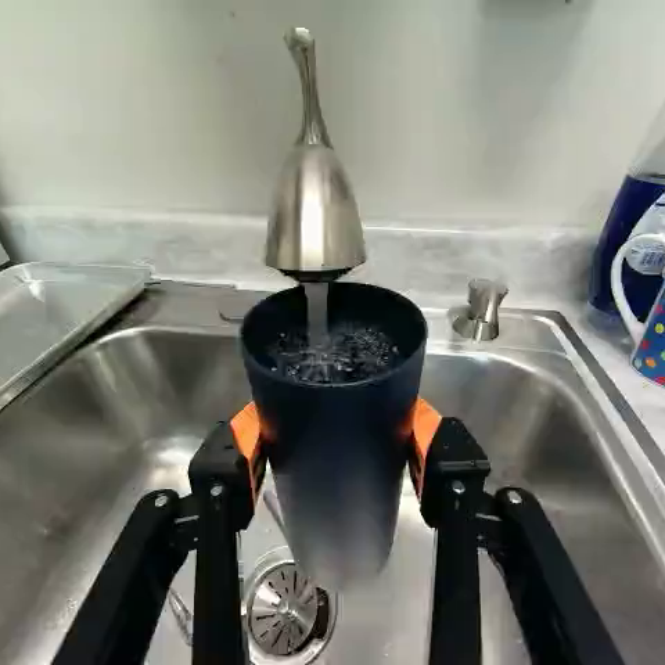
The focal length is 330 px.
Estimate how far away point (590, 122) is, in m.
0.354
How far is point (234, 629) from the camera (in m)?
0.082
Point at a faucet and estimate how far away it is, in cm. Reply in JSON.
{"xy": [316, 208], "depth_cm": 14.7}
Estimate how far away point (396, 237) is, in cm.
43.3
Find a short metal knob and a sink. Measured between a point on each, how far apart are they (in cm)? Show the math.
Short metal knob: at (482, 311), depth: about 37.4 cm
Sink: at (543, 402), depth: about 34.1 cm
Offset across the image: about 11.0 cm
Depth offset = 37.4 - 34.1 = 3.3 cm
Total distance = sqrt(offset across the image^2 + depth offset^2) = sqrt(11.0^2 + 3.3^2) = 11.5 cm
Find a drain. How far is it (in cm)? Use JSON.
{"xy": [283, 608], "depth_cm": 36.4}
